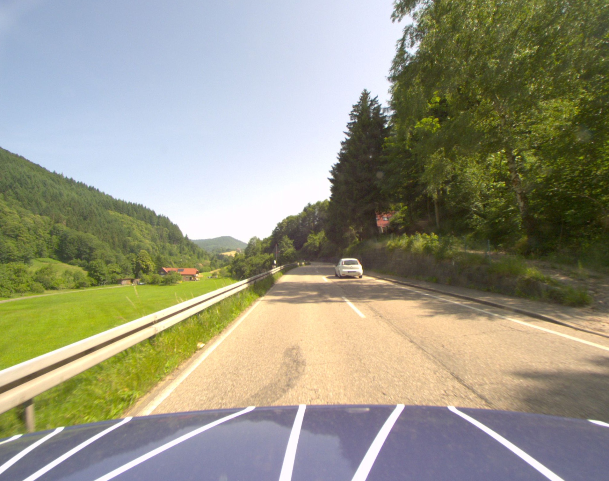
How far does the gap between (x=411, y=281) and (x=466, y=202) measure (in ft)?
38.4

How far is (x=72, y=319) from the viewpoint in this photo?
5006 centimetres

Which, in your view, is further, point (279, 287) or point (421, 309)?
point (279, 287)

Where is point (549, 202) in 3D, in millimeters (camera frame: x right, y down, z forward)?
(10714, -1640, 12873)

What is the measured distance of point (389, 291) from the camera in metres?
12.9

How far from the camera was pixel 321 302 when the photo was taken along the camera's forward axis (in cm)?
1061

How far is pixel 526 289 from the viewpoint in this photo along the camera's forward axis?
29.8 feet

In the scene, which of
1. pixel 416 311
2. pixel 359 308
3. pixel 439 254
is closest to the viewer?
pixel 416 311

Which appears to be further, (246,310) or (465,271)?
(465,271)

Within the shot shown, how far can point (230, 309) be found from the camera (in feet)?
26.7

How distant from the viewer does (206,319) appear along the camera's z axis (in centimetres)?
697

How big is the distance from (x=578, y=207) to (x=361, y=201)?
24.6 metres

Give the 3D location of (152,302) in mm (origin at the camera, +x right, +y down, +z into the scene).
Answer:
(-36763, 15116, 69165)

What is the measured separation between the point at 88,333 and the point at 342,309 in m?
45.6

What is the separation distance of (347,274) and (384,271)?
6.83m

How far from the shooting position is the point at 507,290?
391 inches

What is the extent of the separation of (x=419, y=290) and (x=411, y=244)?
7.05m

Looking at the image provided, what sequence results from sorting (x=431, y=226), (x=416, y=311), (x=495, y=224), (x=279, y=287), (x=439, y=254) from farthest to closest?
(x=431, y=226) → (x=495, y=224) → (x=279, y=287) → (x=439, y=254) → (x=416, y=311)

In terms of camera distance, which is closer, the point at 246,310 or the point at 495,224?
the point at 246,310

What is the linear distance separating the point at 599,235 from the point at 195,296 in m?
74.6

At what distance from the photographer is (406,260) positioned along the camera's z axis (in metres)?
20.1

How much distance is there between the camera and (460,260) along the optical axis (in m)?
12.9

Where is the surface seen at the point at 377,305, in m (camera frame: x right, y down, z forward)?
(2.39, 2.17, 9.41)
